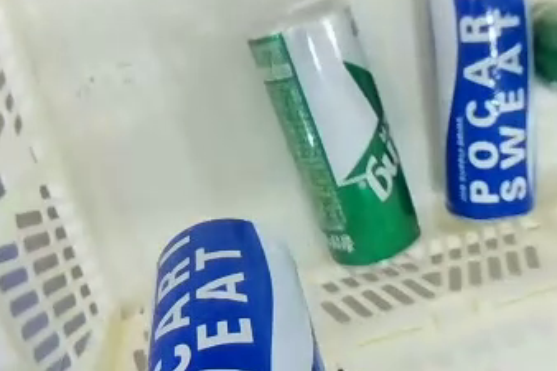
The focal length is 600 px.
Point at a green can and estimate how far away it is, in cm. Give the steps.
Location: (338, 127)
Opposite edges: (295, 16), (386, 260)
Size in pixels = √((386 − 295)² + (260 − 16)²) = 260 px
True size ≈ 13.0 cm
Depth = focal length × true size ÷ size in pixels = 600 × 13.0 ÷ 260 = 30.0 cm
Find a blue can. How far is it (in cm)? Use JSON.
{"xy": [482, 93], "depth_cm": 27.1}
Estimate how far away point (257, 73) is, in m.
0.31
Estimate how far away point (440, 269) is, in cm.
31.5
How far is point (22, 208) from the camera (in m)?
0.26
